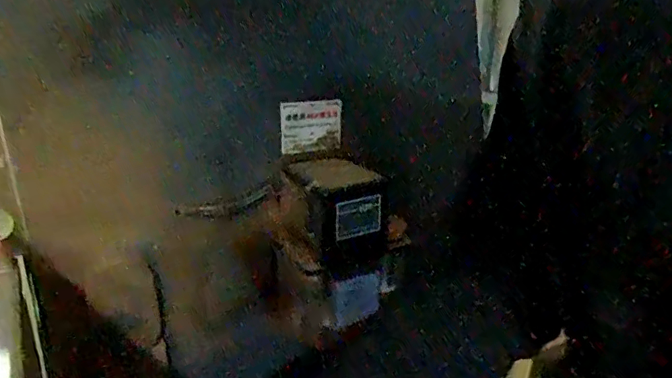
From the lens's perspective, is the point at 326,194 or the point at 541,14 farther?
the point at 326,194

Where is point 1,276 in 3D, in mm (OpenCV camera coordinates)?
(-323, 85, 479)

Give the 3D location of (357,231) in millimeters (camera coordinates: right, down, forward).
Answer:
(23, 45, 529)

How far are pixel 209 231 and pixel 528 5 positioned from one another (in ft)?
1.30

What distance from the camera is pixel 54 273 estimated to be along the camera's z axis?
50.9cm

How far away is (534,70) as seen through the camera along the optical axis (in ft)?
1.57

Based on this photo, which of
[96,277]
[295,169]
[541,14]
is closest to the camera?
[541,14]

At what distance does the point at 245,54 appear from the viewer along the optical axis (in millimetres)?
383

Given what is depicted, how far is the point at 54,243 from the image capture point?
494mm

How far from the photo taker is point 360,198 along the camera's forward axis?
0.52 m

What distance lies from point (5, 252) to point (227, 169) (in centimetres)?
22.4

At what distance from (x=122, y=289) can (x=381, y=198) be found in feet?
0.95

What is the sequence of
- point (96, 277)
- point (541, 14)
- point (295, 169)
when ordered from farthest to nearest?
point (295, 169), point (96, 277), point (541, 14)

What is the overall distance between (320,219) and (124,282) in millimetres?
215

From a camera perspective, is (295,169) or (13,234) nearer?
(13,234)

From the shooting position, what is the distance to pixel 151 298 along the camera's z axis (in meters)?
0.53

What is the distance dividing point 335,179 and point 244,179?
11.5cm

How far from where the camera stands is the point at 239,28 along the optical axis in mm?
338

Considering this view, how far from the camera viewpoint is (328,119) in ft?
1.92

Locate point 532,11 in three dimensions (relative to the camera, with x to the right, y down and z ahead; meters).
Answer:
(0.176, -0.158, 0.443)

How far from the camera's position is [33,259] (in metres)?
0.49

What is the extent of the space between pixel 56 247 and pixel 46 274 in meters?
0.03

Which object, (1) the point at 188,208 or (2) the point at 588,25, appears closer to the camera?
(2) the point at 588,25
